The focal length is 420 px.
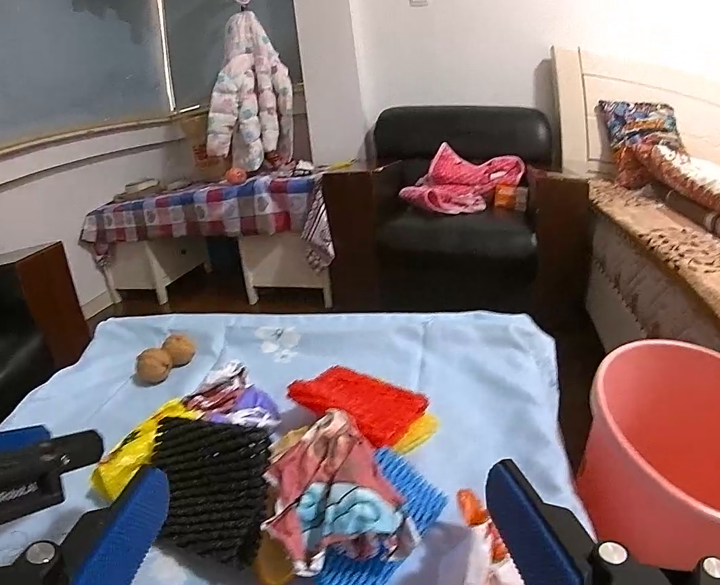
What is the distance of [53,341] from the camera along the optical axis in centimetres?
92.6

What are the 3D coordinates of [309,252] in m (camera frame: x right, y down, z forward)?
(-0.181, -0.146, 1.516)

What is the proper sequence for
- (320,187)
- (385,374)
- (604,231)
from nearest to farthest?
(385,374) → (604,231) → (320,187)

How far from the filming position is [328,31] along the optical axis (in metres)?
1.735

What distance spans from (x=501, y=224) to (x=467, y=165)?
37.6 centimetres

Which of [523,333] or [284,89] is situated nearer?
[523,333]

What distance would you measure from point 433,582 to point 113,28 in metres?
2.661

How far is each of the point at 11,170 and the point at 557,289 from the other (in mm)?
2238

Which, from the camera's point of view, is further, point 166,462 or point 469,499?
point 166,462

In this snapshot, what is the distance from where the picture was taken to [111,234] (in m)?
1.757

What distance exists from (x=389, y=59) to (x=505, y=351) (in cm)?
186.3

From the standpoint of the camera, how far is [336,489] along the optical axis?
176 mm

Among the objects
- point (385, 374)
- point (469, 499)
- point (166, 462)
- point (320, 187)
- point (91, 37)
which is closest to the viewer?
point (469, 499)

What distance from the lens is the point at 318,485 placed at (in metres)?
0.186

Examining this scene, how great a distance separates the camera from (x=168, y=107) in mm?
2232

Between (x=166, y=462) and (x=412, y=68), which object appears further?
(x=412, y=68)

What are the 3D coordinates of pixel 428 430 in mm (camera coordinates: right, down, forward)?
(51, 98, 288)

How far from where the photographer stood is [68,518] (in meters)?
0.208

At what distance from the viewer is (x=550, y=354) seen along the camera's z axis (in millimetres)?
402

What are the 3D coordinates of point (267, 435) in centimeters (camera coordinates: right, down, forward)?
(-4.9, 7.5, 20.6)

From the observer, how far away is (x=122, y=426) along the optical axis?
308 mm

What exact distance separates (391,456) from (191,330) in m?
0.301

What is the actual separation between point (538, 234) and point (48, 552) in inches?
54.26
